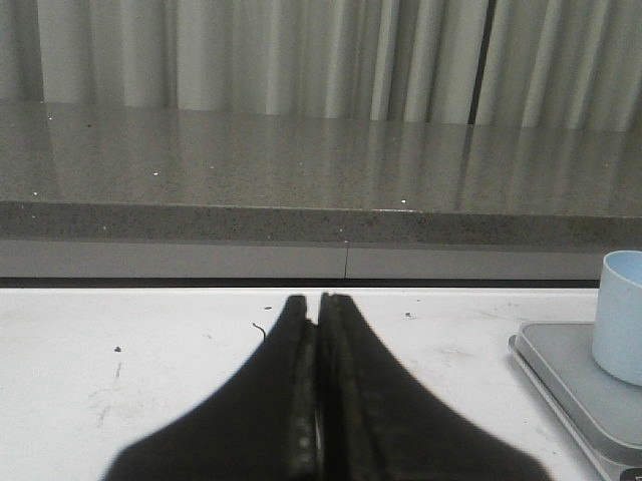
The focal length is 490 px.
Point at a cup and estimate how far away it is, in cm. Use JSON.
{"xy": [618, 318], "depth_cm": 36.0}
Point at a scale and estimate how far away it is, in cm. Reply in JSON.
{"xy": [598, 406], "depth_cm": 34.6}
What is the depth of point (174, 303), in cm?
50.6
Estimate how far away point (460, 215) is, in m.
0.54
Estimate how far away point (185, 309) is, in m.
0.50
